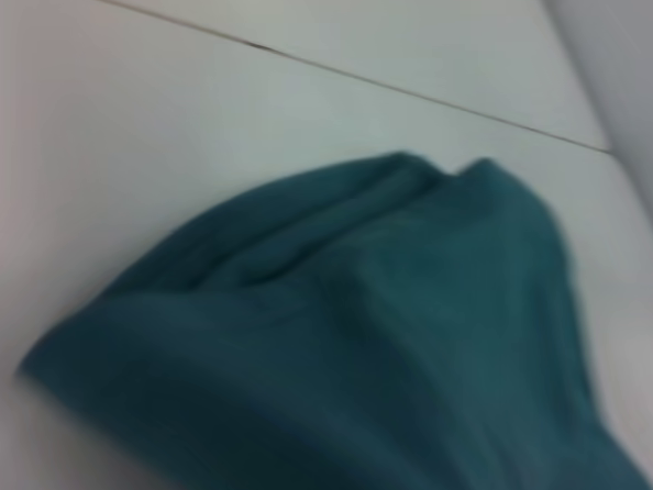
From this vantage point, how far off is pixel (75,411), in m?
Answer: I'd estimate 0.196 metres.
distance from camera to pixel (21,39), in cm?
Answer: 24.5 centimetres.
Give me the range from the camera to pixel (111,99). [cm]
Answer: Pixel (111,99) sits about 26.0 centimetres away.
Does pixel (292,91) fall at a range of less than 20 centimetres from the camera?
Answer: No
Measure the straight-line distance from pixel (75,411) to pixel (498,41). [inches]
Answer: They're about 19.5 inches apart.
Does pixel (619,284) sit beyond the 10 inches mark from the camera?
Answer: Yes
